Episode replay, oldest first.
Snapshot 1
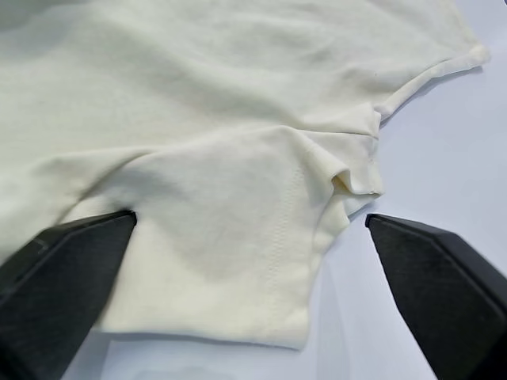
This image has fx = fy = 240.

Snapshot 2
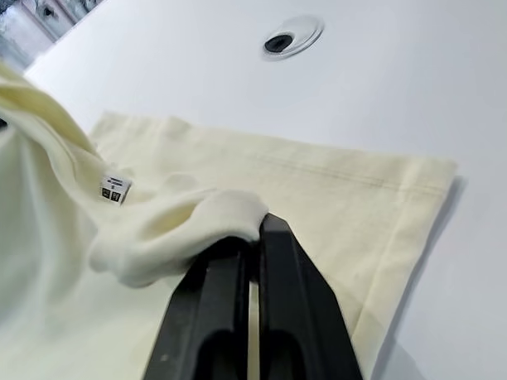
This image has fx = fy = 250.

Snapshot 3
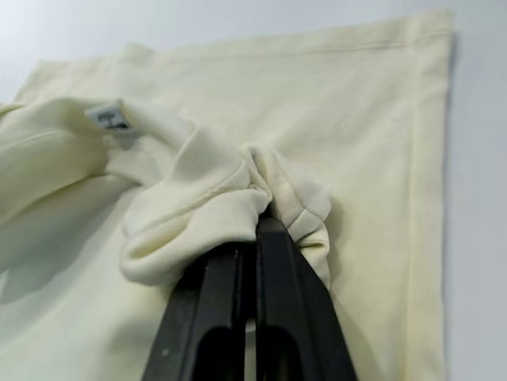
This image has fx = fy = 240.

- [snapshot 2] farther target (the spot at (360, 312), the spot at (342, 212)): spot at (342, 212)
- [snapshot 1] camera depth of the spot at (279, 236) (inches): 4.3
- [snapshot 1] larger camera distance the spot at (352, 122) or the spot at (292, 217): spot at (352, 122)
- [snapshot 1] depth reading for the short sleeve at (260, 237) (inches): 4.2
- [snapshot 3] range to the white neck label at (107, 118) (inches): 5.0
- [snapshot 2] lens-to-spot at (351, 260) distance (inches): 4.7
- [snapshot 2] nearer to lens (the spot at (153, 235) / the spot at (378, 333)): spot at (153, 235)
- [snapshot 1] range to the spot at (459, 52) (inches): 9.0
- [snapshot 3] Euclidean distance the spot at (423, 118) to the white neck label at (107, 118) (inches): 6.1
